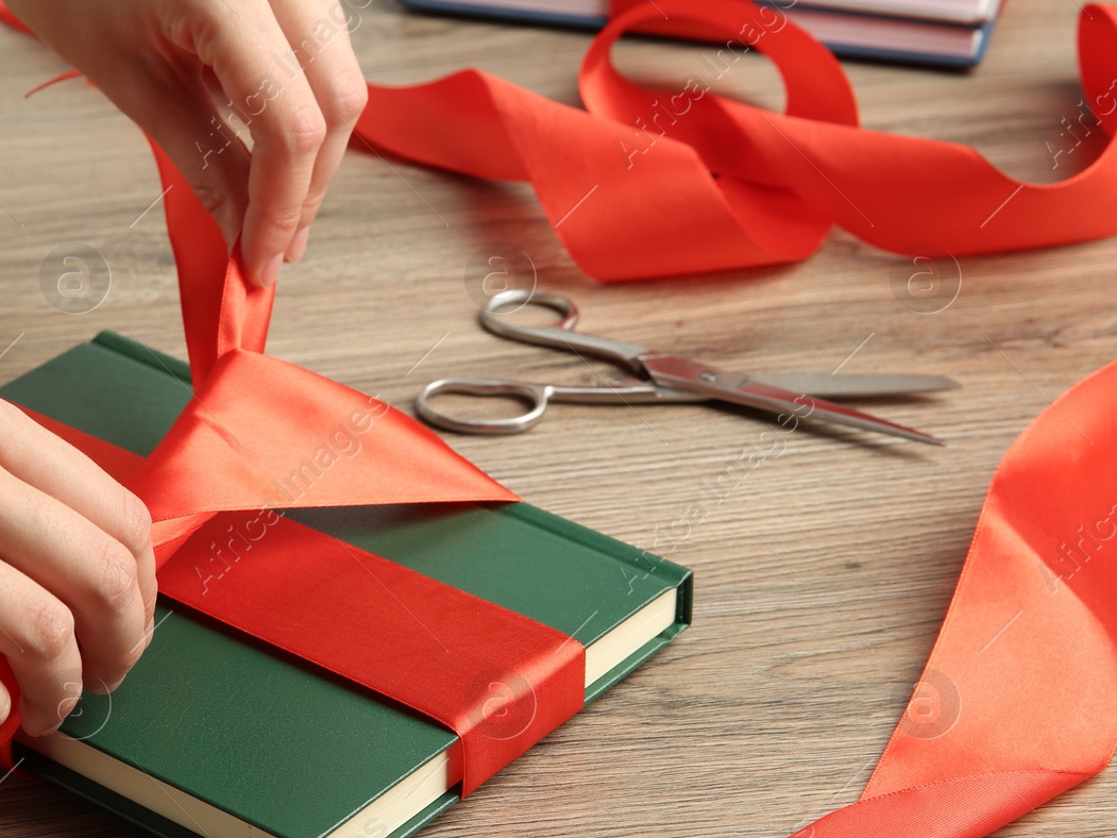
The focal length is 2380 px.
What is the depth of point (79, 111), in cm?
96.0
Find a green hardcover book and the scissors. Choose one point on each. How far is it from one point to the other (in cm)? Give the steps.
Green hardcover book: at (299, 719), depth: about 62.2 cm
Scissors: at (661, 378), depth: about 76.4 cm
Gap across the image: about 15.1 cm
Depth gap = 76.4 - 62.2 = 14.2 cm
Distance = sqrt(gap across the image^2 + depth gap^2) = sqrt(15.1^2 + 14.2^2) = 20.7 cm
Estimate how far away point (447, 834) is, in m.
0.625
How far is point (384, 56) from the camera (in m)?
0.995
